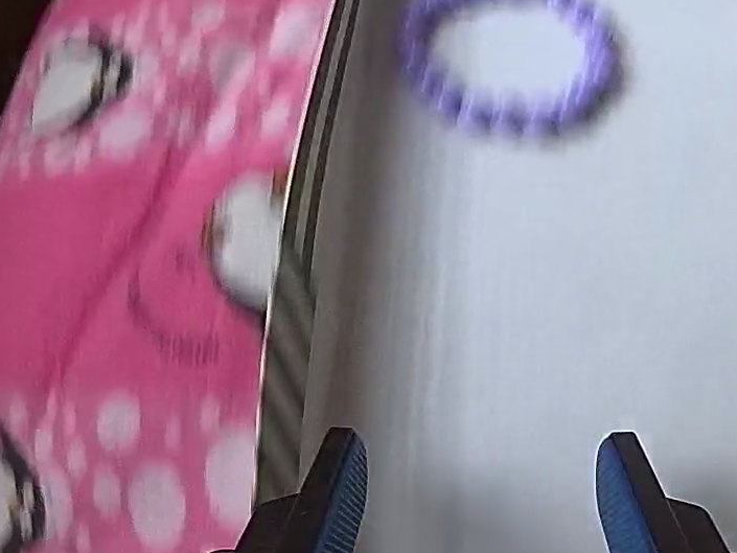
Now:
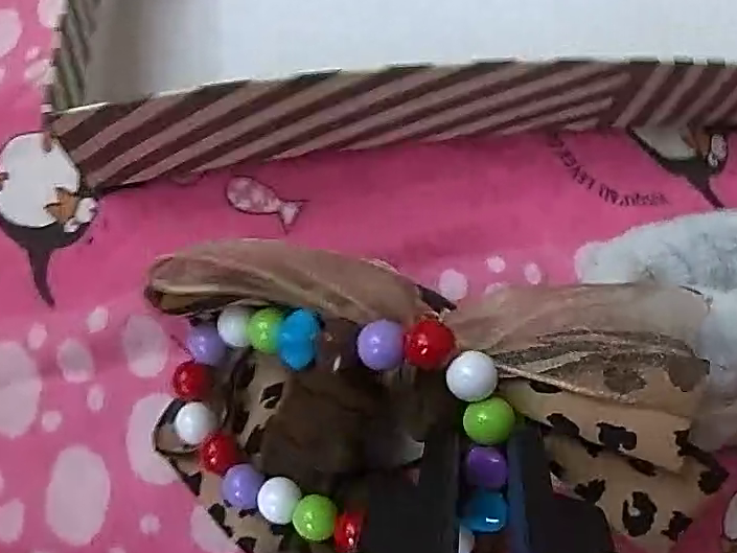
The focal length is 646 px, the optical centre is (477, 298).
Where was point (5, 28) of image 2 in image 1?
[163, 506]
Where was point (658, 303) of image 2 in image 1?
out of view
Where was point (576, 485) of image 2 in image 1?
out of view
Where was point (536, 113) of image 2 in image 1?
out of view
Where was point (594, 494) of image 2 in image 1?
out of view
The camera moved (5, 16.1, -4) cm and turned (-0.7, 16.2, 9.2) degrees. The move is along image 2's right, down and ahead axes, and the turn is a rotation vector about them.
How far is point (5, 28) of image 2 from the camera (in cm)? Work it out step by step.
Same point in image 1: (163, 506)
Lens distortion: too large to triangulate
Estimated depth ≈ 16.2 cm
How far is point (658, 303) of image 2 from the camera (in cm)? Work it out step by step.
Same point in image 1: out of view, so can't triangulate
Estimated depth ≈ 13.1 cm
